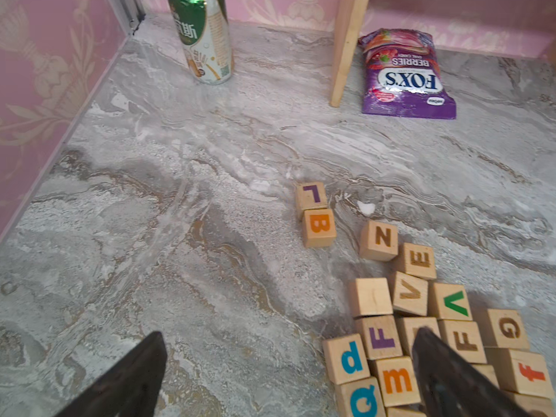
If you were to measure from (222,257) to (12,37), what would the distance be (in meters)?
0.351

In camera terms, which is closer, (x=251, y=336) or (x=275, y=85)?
(x=251, y=336)

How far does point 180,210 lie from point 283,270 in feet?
0.431

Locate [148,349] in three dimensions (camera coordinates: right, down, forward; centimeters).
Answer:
(-4.3, 4.4, 8.8)

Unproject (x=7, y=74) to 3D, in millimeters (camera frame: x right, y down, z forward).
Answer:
(-318, -149, 308)

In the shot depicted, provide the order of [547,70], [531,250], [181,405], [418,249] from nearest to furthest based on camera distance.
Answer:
[181,405], [418,249], [531,250], [547,70]

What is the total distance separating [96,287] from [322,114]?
1.067 feet

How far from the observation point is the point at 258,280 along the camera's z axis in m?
0.260

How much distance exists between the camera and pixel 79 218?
287 mm

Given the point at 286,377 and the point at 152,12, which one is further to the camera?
the point at 152,12

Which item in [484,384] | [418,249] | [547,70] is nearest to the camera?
[484,384]

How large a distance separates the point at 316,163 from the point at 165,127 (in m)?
0.205

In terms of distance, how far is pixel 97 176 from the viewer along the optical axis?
30.9 centimetres

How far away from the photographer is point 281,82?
38.0cm

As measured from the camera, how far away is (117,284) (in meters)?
0.259

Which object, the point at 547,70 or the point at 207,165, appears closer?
the point at 207,165

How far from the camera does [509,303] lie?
0.251 m

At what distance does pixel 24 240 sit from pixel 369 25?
57.2 centimetres

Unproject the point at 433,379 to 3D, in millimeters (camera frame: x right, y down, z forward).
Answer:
(51, 52, 82)

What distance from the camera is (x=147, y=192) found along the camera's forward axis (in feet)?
0.986

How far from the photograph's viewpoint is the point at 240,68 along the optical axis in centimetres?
39.2

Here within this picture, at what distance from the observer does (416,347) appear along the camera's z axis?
0.306 ft

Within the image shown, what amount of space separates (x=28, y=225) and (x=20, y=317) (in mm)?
90
